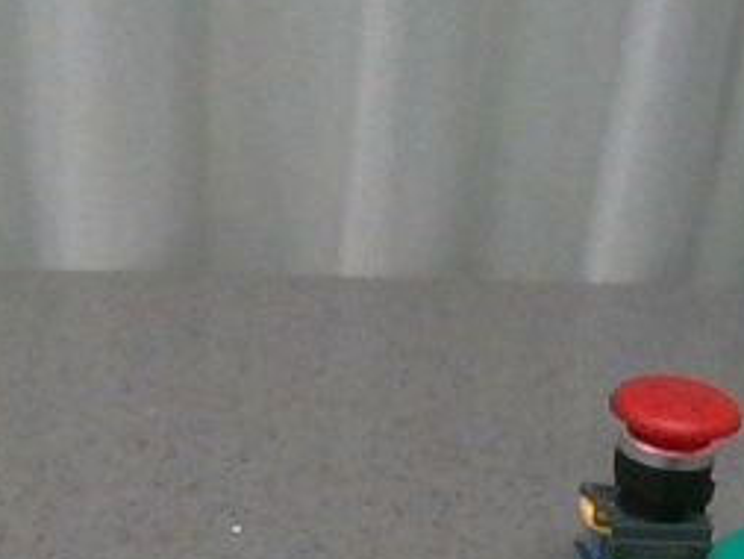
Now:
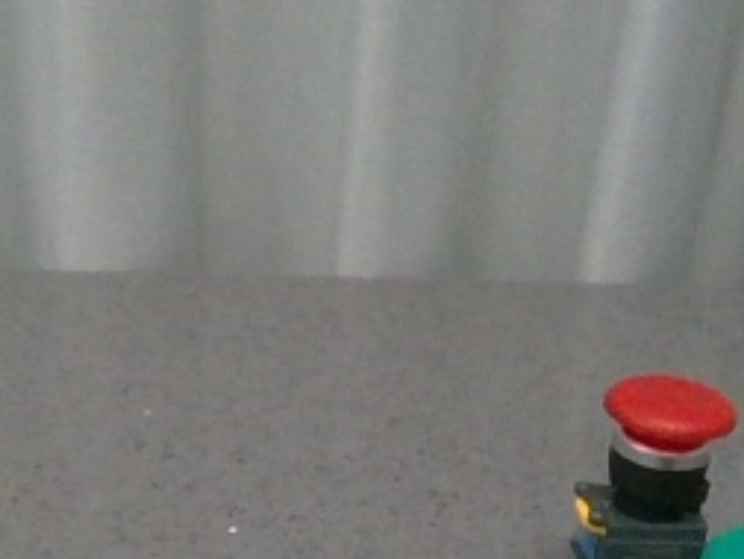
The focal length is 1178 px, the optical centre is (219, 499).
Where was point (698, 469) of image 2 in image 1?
[703, 469]
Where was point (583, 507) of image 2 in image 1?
[588, 507]
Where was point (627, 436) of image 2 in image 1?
[632, 436]
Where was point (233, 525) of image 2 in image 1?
[237, 524]
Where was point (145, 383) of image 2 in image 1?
[148, 383]
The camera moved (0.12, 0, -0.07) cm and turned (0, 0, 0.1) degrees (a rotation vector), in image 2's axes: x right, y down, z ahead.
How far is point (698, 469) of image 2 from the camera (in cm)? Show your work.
Match in image 1: (703, 469)
Lens distortion: small
Without the rotation = (703, 469) rotated by (0, 0, -0.1) degrees = (703, 468)
Shift in x = 703 - 698 = 5 px, too small to triangulate
Depth ≈ 34.8 cm
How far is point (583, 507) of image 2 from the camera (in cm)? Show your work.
Match in image 1: (588, 507)
Lens distortion: small
Without the rotation = (588, 507) rotated by (0, 0, -0.1) degrees = (588, 506)
Shift in x = 588 - 583 = 5 px, too small to triangulate
Depth ≈ 37.3 cm
